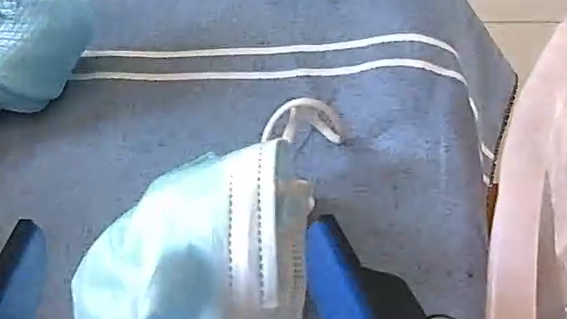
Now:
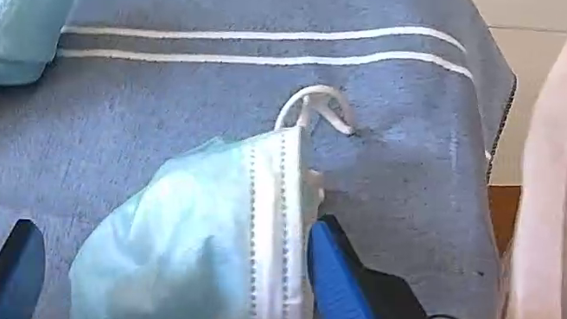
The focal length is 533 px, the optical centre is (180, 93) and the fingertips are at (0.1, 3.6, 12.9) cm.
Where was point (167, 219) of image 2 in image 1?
[157, 231]
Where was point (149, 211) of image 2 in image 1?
[140, 224]
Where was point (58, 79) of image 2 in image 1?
[67, 103]
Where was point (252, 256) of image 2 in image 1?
[230, 263]
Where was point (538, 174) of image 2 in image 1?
[518, 174]
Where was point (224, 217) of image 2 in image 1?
[208, 228]
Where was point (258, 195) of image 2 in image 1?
[235, 206]
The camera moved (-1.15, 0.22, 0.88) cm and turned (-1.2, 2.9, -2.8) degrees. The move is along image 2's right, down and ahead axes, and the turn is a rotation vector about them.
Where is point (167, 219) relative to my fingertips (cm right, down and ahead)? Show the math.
Match in image 1: (157, 231)
Lens distortion: small
Corrected for the turn = (157, 231) rotated by (1.2, -2.9, 2.8) degrees = (124, 218)
Parallax in x = 124 − 167 = -43 px
Pixels from centre = 124 − 180 = -56 px
Depth = (focal length × move right − pixels from centre × move ahead) / parallax = (533 × (-1.15) − (-56) × 0.88) / (-43) = (-612.95 − (-49.28)) / (-43) = -563.67 / (-43) = 13.1 cm
Right of the camera = (x − centre x) × depth / focal length = (167 − 180) × 13.1 / 533 = -0.3 cm
Down from the camera = (y − centre y) × depth / focal length = (219 − 93) × 13.1 / 533 = 3.1 cm
From the fingertips = (right, down, depth) − fingertips = (-0.3, 3.1, 13.1) − (0.1, 3.6, 12.9) = (-0.4, -0.5, 0.2) cm
Between the fingers? yes
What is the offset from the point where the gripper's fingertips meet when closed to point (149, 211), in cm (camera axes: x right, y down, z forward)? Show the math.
Match in image 1: (140, 224)
Lens distortion: small
Corrected for the turn = (140, 224) rotated by (1.2, -2.9, 2.8) degrees = (107, 210)
Parallax in x = 107 − 149 = -42 px
Pixels from centre = 107 − 180 = -73 px
Depth = (focal length × move right − pixels from centre × move ahead) / parallax = (533 × (-1.15) − (-73) × 0.88) / (-42) = (-612.95 − (-64.24)) / (-42) = -548.71 / (-42) = 13.1 cm
Right of the camera = (x − centre x) × depth / focal length = (149 − 180) × 13.1 / 533 = -0.8 cm
Down from the camera = (y − centre y) × depth / focal length = (211 − 93) × 13.1 / 533 = 2.9 cm
From the fingertips = (right, down, depth) − fingertips = (-0.8, 2.9, 13.1) − (0.1, 3.6, 12.9) = (-0.9, -0.7, 0.2) cm
Between the fingers? yes
